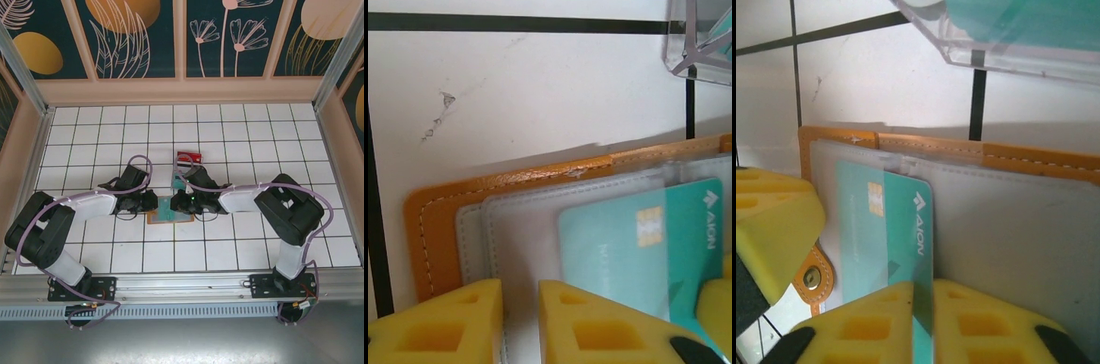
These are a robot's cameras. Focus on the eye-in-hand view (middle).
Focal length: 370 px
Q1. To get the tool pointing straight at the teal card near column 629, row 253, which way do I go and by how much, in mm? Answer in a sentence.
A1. In the wrist camera view, aligning the jaws with the teal card near column 629, row 253 takes a move of 31 mm to the right and 3 mm up.

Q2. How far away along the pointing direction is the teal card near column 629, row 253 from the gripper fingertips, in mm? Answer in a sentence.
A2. Along the tool axis, the teal card near column 629, row 253 sits beyond the tool tip by 13 mm.

